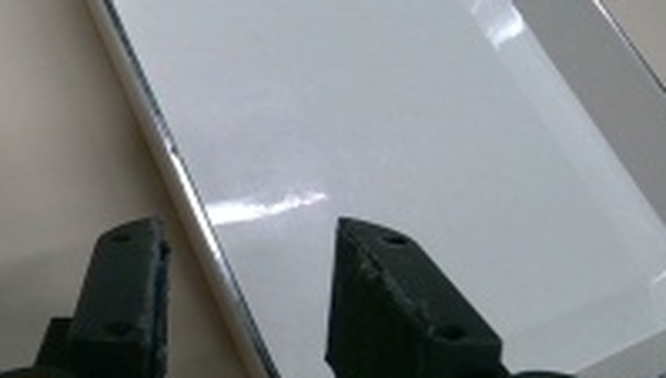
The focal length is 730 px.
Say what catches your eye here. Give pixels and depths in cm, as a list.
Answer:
- white dish (416,135): 19.8 cm

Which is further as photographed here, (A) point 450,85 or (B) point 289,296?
(A) point 450,85

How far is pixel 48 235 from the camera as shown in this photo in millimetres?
132

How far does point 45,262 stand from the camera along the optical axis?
0.13 metres

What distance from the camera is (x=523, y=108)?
0.742 ft

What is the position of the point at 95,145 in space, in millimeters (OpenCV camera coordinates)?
(-50, -9, 148)

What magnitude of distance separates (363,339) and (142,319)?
0.03 meters

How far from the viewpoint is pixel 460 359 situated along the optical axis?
0.08 meters

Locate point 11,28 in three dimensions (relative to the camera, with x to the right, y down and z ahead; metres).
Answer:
(-0.071, -0.036, 0.153)

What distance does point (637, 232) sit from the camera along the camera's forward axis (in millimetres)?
219

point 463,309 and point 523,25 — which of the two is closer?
point 463,309

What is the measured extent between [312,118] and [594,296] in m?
0.08

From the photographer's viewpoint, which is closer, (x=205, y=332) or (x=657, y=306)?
(x=205, y=332)

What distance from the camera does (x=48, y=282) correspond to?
0.418 feet

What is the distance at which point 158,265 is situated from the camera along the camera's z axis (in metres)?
0.09

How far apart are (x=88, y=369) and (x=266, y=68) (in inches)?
4.96

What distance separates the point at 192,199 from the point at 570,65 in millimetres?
152

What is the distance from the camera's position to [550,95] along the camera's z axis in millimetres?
237
